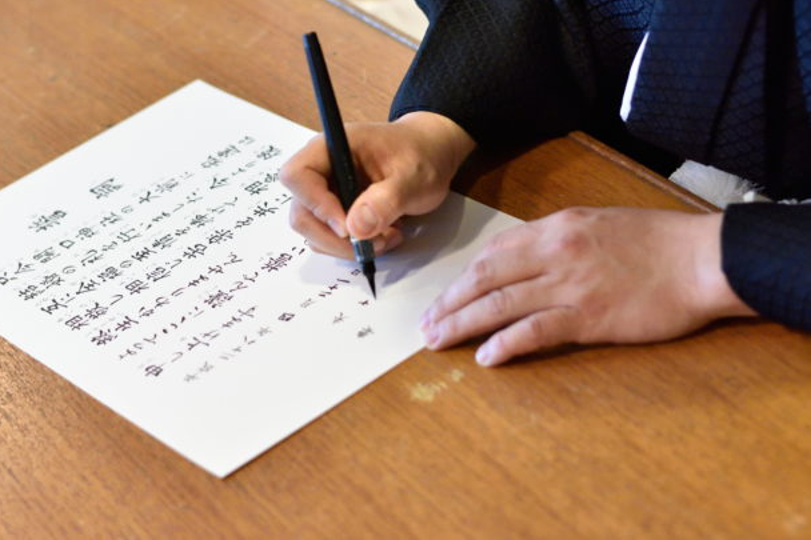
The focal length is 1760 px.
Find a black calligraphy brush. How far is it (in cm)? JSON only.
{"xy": [336, 147], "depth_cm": 100.0}
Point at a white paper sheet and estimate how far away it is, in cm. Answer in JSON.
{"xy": [190, 279], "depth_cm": 103.1}
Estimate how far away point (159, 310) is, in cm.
101.3
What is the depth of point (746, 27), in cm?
98.8
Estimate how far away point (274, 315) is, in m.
0.99
